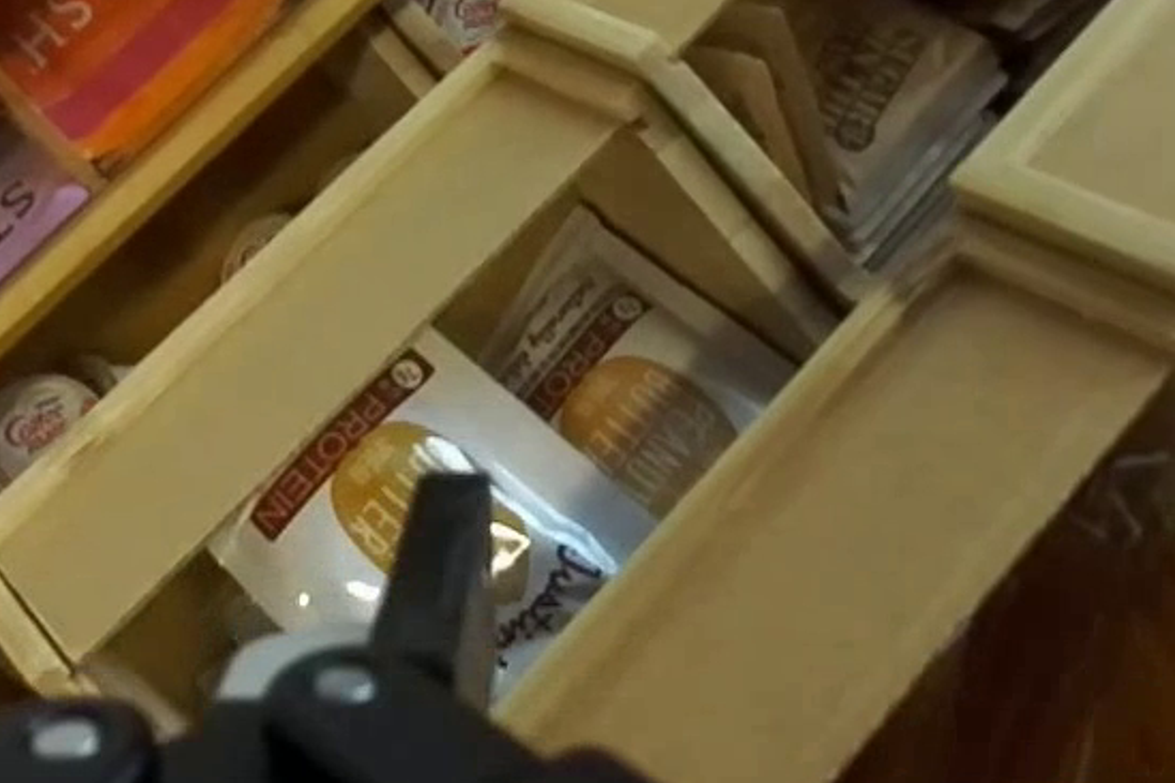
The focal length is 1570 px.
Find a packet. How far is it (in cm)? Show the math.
Location: (647, 375)
Endpoints: (569, 440), (686, 287)
Span in the image = √((686 - 569)² + (440 - 287)²) = 193 px
Physical span ≈ 4.4 cm
Distance from the camera = focal length · physical span / span in the image = 1570 · 4.4 / 193 = 35.8 cm
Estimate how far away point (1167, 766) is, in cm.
27.6
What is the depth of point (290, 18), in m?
0.359
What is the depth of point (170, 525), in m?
0.297
